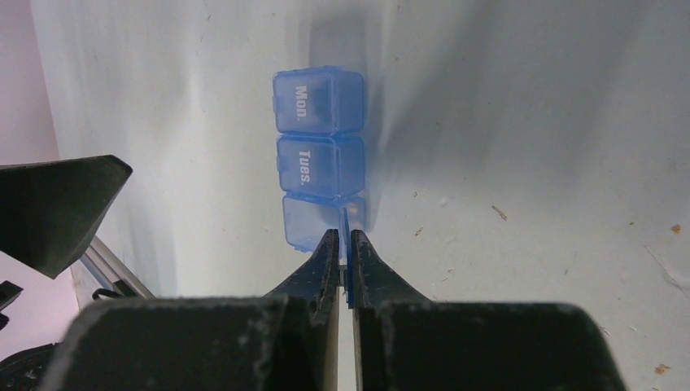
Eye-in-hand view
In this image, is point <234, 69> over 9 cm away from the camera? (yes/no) Yes
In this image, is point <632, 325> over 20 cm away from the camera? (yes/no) No
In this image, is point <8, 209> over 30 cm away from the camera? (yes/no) No
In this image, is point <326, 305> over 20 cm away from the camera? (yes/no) No
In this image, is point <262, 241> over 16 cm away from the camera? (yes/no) Yes
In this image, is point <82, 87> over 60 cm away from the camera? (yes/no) No
